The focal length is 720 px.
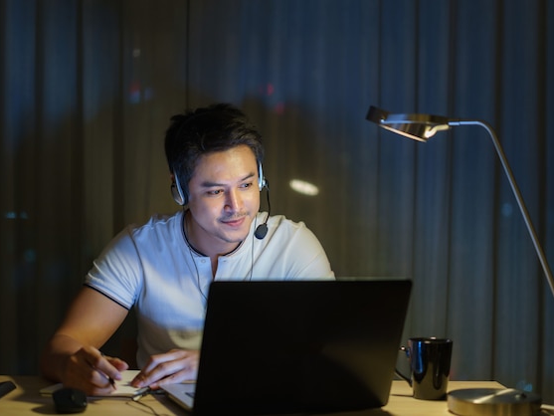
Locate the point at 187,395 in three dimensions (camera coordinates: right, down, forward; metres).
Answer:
(-0.17, 0.36, 1.39)

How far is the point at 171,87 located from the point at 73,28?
39cm

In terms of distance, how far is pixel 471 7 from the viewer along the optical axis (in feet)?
8.28

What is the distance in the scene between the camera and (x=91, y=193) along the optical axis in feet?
8.19

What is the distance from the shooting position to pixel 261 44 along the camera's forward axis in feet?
8.27

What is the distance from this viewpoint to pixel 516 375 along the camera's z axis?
2.55 metres

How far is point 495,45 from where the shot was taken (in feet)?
8.28

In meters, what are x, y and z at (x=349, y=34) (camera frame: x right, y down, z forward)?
(0.26, -0.61, 2.52)

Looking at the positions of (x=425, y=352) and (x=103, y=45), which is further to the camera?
(x=103, y=45)

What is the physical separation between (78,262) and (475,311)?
1.42 metres

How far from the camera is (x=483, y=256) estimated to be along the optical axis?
255cm

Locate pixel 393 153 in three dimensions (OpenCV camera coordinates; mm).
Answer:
(414, -193, 2542)

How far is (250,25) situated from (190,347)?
3.72 ft

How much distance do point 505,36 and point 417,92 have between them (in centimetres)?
37

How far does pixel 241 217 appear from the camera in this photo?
2.05 meters

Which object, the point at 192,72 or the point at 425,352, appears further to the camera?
the point at 192,72

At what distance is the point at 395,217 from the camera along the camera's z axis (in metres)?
2.54

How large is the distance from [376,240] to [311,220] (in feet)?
0.79

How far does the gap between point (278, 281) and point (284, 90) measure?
4.62 feet

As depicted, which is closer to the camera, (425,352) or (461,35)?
(425,352)

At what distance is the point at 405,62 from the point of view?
8.27ft
